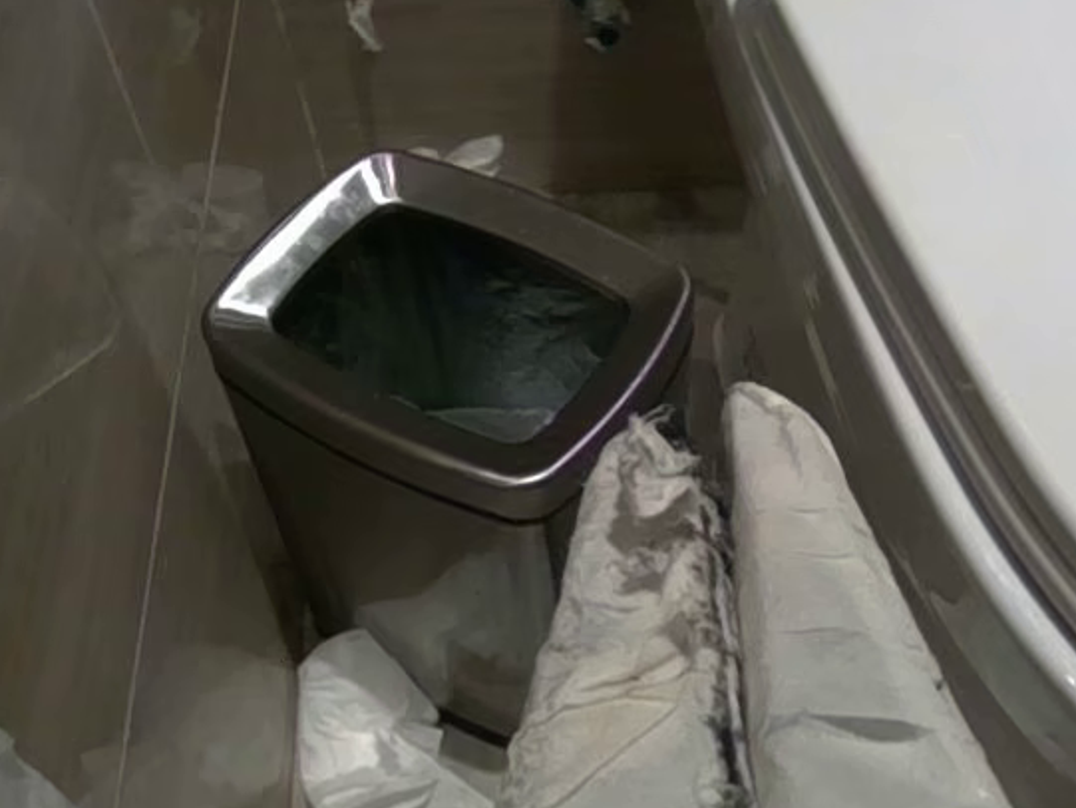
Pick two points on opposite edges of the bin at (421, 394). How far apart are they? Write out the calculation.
Real size ≈ 27.7 cm
Edge pixels: (314, 614), (522, 190)
Size in the image = sqrt((522 - 314)^2 + (614 - 190)^2) = 472 px
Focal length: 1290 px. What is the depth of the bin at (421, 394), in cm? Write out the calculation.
Depth = focal length * real size / size in the image = 1290 * 27.7 / 472 = 75.7 cm
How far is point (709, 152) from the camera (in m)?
1.054
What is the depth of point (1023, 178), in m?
0.450
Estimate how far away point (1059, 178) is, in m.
0.450
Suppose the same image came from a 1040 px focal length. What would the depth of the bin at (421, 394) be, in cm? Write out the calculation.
Depth = focal length * real size / size in the image = 1040 * 27.7 / 472 = 61.0 cm
